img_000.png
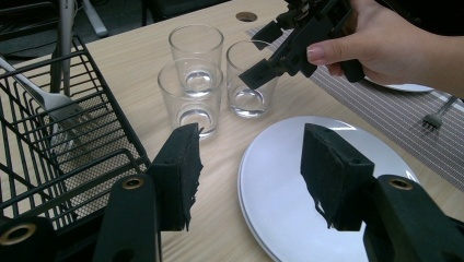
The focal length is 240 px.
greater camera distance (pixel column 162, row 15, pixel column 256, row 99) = pixel column 162, row 15
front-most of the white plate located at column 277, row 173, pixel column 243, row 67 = the white plate located at column 277, row 173
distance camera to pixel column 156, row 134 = 32cm
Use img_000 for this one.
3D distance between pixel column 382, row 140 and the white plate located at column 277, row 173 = 17cm
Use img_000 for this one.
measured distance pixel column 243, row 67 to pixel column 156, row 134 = 16cm
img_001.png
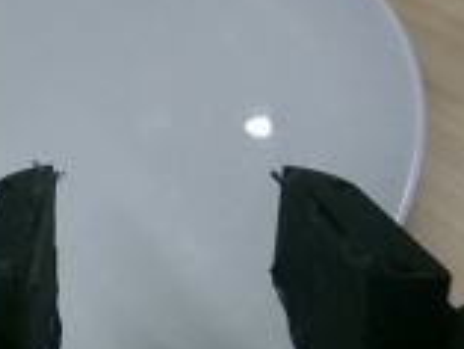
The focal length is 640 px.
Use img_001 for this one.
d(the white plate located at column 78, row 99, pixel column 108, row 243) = 6cm
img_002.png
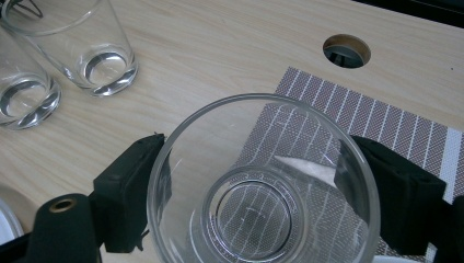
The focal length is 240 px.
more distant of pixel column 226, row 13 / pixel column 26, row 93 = pixel column 226, row 13
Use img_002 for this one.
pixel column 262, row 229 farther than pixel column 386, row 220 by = 5cm
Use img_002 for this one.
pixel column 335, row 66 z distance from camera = 25cm
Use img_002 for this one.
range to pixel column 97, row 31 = 18cm
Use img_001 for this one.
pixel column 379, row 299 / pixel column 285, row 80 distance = 13cm
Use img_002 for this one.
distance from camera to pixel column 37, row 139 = 22cm
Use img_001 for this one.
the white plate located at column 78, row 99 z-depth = 21cm
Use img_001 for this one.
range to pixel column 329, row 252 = 8cm
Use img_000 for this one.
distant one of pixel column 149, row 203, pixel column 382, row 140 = pixel column 382, row 140
